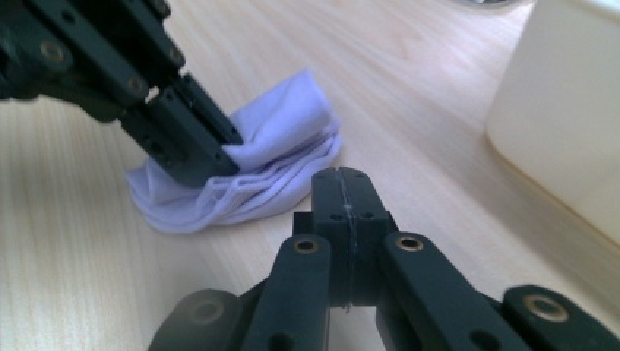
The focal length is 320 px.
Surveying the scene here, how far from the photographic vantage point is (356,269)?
0.224 feet

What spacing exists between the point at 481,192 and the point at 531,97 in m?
0.044

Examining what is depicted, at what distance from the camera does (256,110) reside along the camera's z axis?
0.139 meters

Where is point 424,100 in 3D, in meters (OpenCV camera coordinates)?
(0.064, -0.042, 0.177)

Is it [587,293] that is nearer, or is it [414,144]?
[587,293]

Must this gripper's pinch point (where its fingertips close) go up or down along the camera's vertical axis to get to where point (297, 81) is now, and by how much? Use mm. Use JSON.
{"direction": "up", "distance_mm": 46}

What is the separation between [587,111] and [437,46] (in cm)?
11.7

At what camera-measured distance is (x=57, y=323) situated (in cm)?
12.6

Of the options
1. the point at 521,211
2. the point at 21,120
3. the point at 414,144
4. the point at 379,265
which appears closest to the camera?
the point at 379,265

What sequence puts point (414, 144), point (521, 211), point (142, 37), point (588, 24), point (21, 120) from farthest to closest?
point (21, 120), point (414, 144), point (521, 211), point (142, 37), point (588, 24)

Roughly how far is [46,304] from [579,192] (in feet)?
0.719

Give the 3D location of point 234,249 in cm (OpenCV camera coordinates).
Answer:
(-3.2, 3.2, 13.8)

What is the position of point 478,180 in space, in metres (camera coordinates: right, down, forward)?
(0.078, 0.003, 0.145)

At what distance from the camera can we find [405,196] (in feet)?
0.473

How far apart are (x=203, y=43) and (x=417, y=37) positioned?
0.494 ft

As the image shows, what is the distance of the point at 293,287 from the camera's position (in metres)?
0.052

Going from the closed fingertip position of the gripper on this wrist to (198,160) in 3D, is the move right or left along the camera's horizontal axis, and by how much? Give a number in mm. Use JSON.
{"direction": "left", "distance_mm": 50}

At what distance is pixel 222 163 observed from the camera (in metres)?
0.120

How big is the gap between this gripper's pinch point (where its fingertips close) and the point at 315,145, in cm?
4.0

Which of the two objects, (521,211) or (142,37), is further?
(521,211)

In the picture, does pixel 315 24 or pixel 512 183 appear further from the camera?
pixel 315 24

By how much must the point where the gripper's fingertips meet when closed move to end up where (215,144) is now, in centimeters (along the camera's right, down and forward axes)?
(-4.4, -1.8, 0.7)

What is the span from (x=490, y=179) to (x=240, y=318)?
0.135 m

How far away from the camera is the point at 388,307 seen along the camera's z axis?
67 millimetres

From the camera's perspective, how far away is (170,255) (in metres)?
0.138

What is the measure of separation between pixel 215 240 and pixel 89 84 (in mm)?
77

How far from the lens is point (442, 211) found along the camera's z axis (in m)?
0.138
